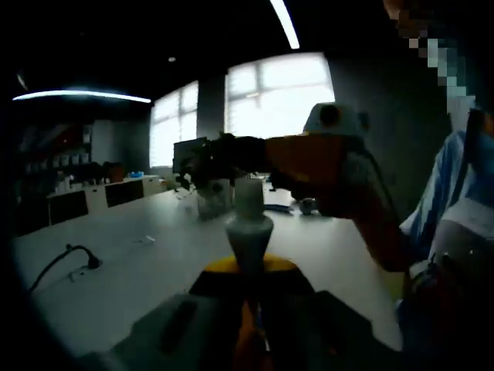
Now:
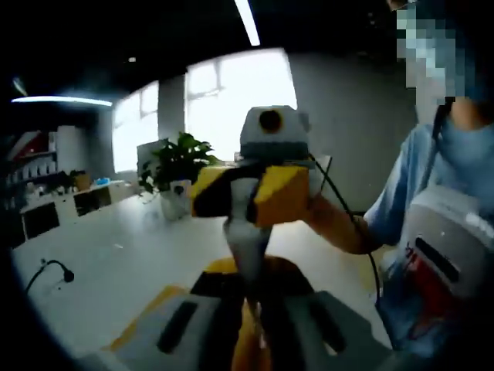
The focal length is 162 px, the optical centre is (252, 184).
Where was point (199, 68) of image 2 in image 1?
[240, 70]
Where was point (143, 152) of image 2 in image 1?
[180, 149]
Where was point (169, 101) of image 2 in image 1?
[209, 101]
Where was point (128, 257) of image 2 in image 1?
[158, 248]
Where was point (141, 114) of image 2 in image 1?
[180, 112]
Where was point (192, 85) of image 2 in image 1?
[233, 86]
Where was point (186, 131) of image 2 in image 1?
[225, 131]
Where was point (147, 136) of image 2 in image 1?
[186, 134]
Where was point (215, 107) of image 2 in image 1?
[256, 109]
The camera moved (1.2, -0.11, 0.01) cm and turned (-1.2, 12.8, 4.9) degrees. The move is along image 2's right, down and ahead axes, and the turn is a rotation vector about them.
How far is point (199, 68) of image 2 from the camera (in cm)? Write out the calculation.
Match in image 1: (240, 70)
Lens distortion: too large to triangulate
Depth ≈ 217.6 cm
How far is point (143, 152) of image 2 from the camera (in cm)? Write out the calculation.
Match in image 1: (180, 149)
Lens distortion: too large to triangulate
Depth ≈ 225.4 cm
